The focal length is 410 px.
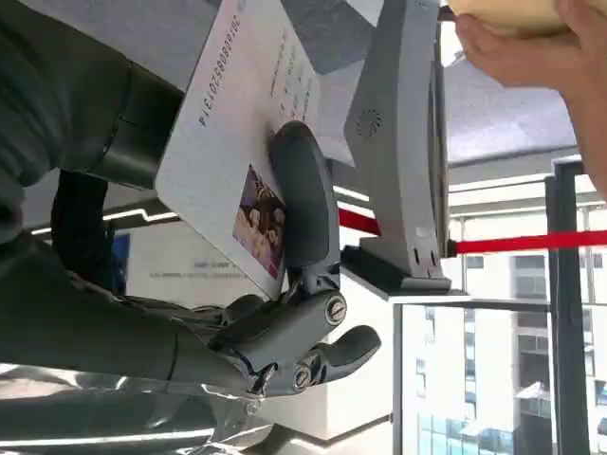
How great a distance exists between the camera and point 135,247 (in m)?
4.950

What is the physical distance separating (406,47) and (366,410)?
3145 millimetres

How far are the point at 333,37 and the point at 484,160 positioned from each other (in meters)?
2.254

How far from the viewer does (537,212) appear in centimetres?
352.8

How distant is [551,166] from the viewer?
3174 millimetres

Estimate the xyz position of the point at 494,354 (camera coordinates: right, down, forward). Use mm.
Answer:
(1648, 1101, 3488)

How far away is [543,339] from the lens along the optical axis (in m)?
3.278

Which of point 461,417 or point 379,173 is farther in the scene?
point 461,417

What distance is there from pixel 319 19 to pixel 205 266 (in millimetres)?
3025

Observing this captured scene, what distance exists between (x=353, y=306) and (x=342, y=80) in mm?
2044

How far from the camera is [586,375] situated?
286.6 centimetres

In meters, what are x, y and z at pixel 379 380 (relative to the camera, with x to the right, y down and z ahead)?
(0.698, 1.400, 3.720)

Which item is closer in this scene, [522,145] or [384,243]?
[384,243]

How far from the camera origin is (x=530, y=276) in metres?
3.407

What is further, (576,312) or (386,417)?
(386,417)

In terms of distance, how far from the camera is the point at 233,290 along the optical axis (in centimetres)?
392.8

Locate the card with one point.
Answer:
(229, 133)

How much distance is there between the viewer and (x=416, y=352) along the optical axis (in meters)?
3.857
